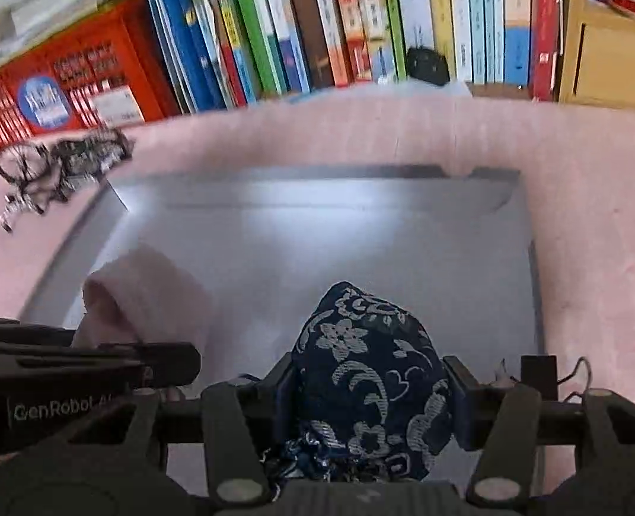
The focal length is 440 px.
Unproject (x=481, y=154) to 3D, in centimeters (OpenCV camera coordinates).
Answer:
(11.5, -7.4, 29.1)

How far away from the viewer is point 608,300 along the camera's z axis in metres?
0.198

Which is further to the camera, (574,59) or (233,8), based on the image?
(233,8)

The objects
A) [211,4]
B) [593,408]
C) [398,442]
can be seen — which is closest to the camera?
[593,408]

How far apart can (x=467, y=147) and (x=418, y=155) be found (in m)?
0.037

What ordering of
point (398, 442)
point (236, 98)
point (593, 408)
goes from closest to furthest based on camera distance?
point (593, 408) → point (398, 442) → point (236, 98)

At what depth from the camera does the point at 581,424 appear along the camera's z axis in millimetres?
72

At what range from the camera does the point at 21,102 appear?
440 millimetres

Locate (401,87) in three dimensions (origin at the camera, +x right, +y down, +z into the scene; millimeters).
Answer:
(74, -157, 380)

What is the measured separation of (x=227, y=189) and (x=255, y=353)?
0.388 ft

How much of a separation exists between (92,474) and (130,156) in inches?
15.21

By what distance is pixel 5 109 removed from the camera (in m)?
0.457

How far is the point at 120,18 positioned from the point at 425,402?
0.388m

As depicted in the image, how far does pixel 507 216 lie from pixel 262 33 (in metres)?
0.277

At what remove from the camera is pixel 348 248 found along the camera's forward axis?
255 mm

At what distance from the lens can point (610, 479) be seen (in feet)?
0.159

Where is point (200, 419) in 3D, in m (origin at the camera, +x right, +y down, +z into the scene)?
(-0.025, 0.033, 0.085)

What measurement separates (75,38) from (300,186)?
29.6cm

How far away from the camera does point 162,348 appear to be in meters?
0.160

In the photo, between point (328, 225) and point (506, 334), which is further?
point (328, 225)

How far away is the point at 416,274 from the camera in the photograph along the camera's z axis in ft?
0.764

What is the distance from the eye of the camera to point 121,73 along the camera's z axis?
0.380 m

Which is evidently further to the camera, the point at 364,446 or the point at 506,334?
the point at 506,334
